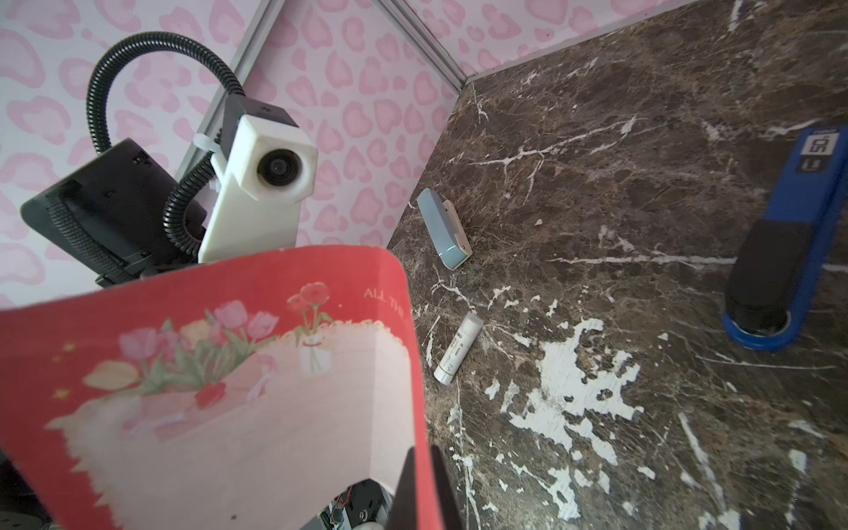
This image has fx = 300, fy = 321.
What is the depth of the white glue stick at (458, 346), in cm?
38.8
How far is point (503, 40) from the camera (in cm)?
59.1
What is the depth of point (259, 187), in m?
0.145
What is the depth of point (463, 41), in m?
0.650
